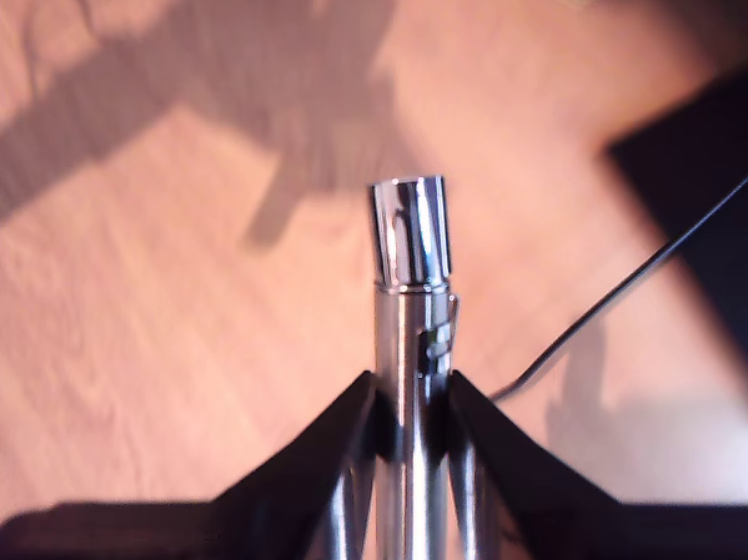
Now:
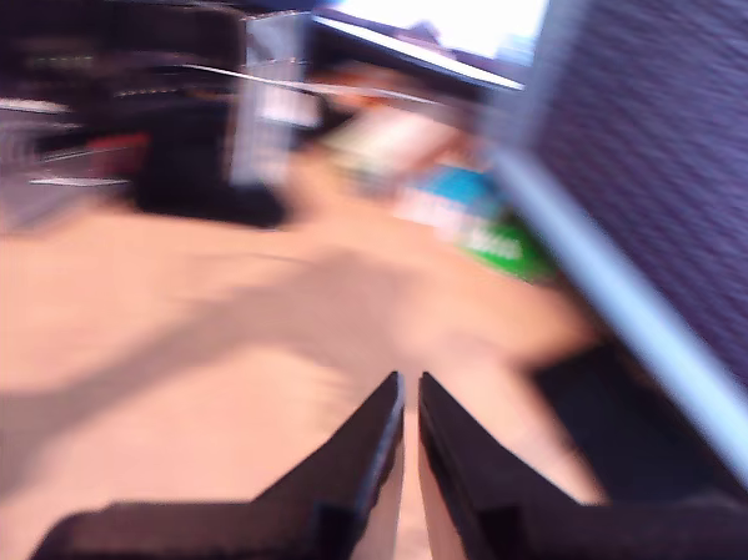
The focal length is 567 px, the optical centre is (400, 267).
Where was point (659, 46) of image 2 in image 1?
out of view
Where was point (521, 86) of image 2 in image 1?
out of view
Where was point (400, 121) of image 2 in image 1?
out of view
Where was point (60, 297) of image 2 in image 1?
out of view
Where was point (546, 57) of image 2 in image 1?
out of view
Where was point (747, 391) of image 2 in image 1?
out of view
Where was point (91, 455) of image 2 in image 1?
[13, 306]
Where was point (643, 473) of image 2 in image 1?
out of view
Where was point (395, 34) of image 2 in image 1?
out of view
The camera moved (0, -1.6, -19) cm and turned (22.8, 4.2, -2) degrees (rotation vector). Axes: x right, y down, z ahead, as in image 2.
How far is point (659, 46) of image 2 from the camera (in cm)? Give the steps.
In image 1: out of view, so can't triangulate
Depth: about 33.0 cm
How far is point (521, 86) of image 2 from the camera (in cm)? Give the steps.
In image 1: out of view, so can't triangulate
Depth: about 44.7 cm
